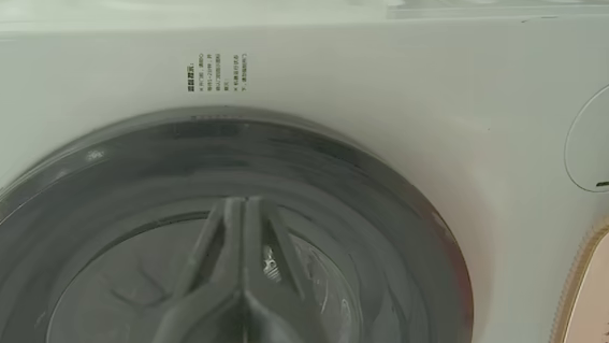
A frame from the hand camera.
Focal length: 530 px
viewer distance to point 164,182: 42.2 centimetres
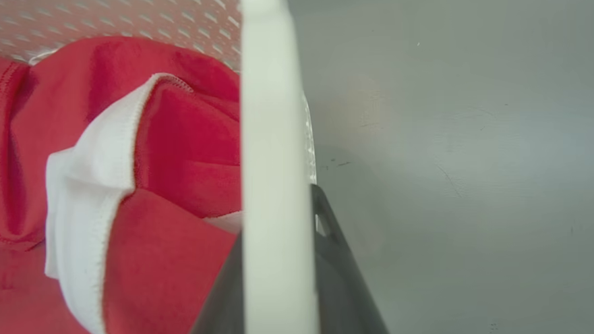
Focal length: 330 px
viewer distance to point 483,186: 34.4 centimetres
